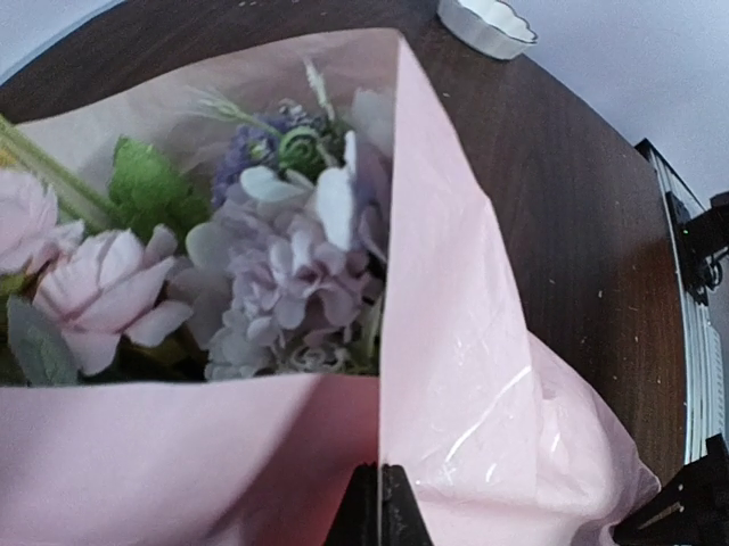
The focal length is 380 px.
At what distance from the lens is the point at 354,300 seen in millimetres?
114

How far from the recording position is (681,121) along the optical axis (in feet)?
1.56

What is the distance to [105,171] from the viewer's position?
0.16m

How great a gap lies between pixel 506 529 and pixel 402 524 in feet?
0.50

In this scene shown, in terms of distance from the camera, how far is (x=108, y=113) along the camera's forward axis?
17.7 cm

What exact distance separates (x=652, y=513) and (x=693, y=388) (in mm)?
215

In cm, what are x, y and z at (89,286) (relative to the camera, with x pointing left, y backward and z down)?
(10.7, -11.7, 0.1)

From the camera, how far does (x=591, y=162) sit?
40.1 centimetres

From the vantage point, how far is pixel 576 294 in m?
0.29

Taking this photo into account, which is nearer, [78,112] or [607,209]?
[78,112]

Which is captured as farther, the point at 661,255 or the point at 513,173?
the point at 661,255

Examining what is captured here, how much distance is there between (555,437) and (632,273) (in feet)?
0.80

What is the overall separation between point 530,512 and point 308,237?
190 mm

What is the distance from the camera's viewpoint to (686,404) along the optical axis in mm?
311

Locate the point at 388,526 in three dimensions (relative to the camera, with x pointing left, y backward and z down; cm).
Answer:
(-0.3, -6.6, 4.8)

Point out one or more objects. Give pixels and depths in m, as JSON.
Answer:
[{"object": "small white scalloped dish", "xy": [488, 23], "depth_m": 0.355}]

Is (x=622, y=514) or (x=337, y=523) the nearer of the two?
(x=337, y=523)

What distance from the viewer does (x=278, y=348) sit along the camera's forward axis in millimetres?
115
